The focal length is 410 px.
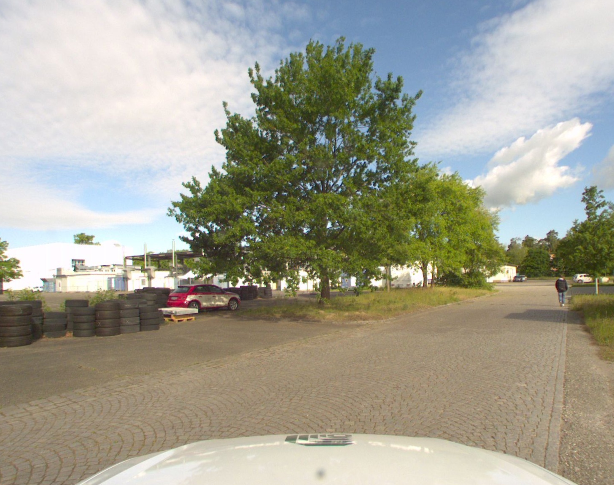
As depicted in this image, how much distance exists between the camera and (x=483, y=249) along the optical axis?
4012cm

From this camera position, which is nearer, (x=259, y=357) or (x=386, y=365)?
(x=386, y=365)

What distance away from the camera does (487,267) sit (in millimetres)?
40137

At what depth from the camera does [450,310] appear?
20.2 metres

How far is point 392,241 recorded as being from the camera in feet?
52.3

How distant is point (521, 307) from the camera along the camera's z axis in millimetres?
19989

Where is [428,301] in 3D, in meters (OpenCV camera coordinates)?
(6.54, 3.16, 21.73)

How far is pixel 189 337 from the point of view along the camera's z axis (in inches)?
444

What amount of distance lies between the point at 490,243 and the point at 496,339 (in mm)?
31362

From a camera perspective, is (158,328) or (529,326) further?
(158,328)

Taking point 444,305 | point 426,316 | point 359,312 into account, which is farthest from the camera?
point 444,305

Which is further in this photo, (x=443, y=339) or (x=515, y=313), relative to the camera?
(x=515, y=313)

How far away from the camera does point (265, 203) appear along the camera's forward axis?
18462 mm

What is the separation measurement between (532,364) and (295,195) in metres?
12.3

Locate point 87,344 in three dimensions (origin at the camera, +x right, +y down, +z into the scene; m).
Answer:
(-5.47, 2.53, 10.09)

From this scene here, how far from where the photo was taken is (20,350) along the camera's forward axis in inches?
365

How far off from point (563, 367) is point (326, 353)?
433 cm

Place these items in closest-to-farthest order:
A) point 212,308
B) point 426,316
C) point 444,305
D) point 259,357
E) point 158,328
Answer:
point 259,357
point 158,328
point 426,316
point 212,308
point 444,305

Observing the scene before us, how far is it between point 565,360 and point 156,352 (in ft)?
26.8

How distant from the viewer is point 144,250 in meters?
78.7

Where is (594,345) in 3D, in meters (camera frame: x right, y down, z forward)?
(6.21, 2.18, 8.57)

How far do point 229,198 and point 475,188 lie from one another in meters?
23.8

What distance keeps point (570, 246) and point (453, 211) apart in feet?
123
